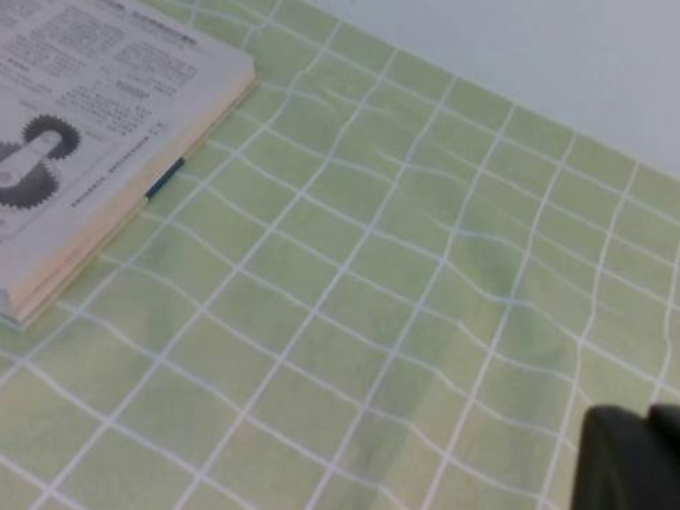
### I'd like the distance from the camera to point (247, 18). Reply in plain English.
It's about 24.1 inches away.

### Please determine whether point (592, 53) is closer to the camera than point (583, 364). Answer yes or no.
No.

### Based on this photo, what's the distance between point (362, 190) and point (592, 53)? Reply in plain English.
Straight line: 7.8 inches.

